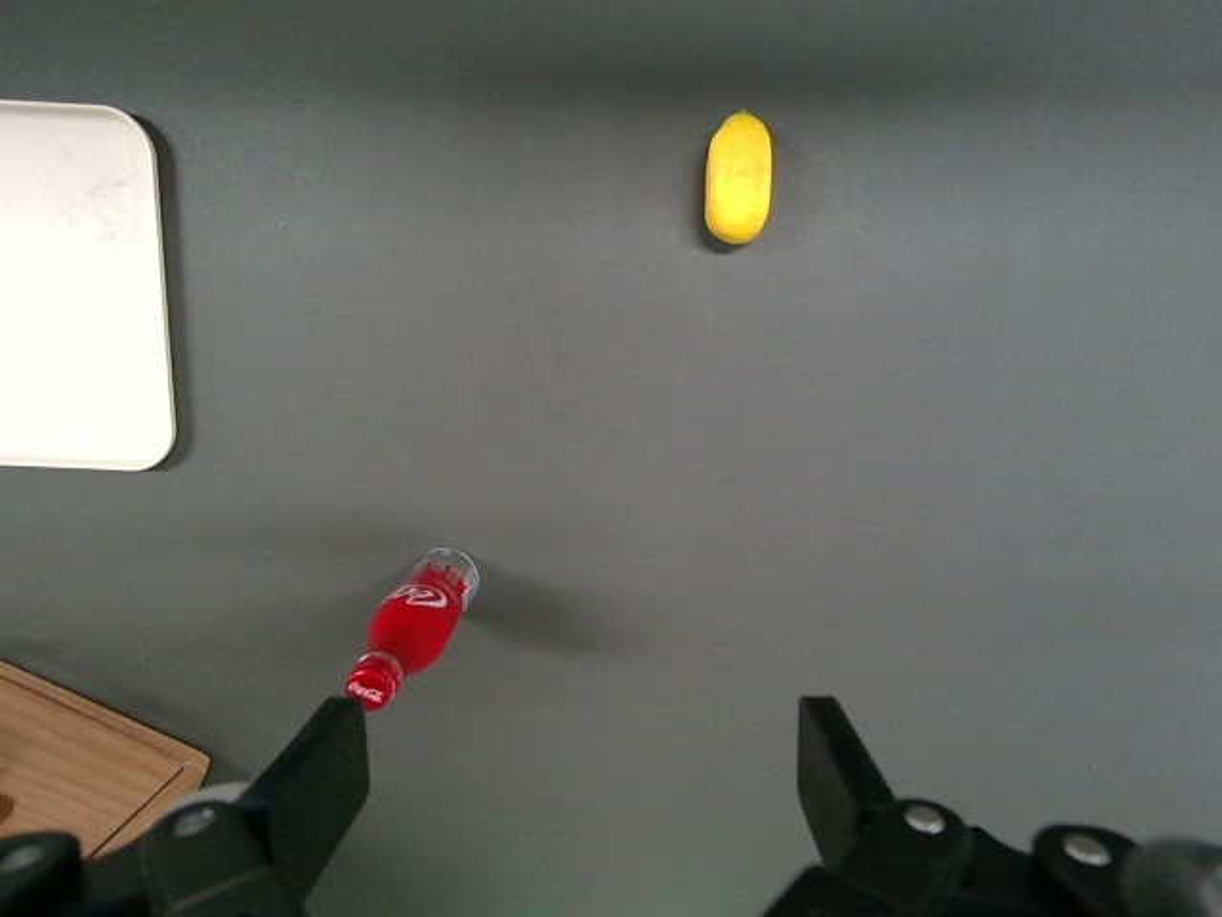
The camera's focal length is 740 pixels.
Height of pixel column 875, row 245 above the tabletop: 0.0 cm
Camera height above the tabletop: 57.7 cm
